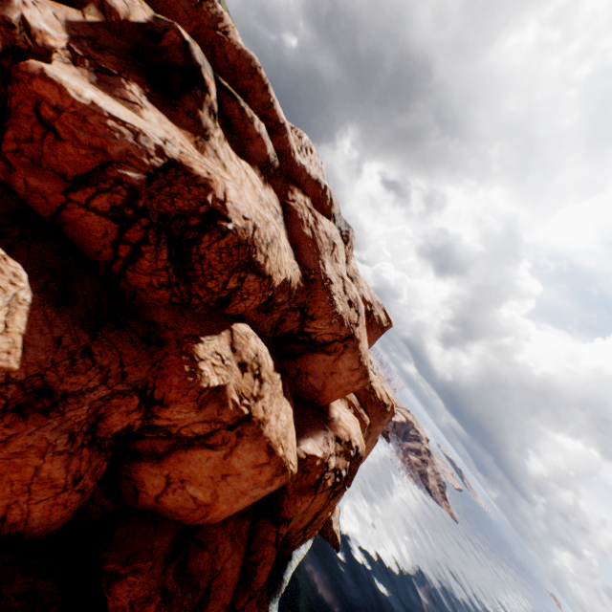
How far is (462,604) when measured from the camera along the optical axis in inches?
2990

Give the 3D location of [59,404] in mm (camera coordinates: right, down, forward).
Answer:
(-12573, 5054, 15625)

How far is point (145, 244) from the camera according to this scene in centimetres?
1714

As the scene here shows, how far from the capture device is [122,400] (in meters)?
18.0

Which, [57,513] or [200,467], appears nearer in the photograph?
[57,513]

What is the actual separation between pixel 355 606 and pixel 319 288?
1777 inches

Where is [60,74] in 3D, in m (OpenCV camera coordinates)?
(-12.29, -11.62, 15.33)

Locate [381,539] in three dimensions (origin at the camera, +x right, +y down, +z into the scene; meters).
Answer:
(15.27, 47.56, 62.25)

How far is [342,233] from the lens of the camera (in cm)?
3709

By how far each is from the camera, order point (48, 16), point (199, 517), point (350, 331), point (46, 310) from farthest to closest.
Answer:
point (350, 331)
point (199, 517)
point (48, 16)
point (46, 310)

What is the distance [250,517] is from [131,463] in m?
12.5

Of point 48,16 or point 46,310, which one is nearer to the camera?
point 46,310

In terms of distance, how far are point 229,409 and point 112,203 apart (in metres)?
14.2

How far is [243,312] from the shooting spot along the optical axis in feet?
80.7

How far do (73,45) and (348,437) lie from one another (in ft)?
131

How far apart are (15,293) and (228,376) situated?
11.9m

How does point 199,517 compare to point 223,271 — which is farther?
point 199,517

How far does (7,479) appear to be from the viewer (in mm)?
15188

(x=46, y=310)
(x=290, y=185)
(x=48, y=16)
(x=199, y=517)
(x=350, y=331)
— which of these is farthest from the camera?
(x=350, y=331)

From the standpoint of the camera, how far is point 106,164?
16.0m

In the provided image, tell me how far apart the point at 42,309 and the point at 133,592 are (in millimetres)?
18994

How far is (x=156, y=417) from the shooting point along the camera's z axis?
19016 mm

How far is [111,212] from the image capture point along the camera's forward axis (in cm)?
1647
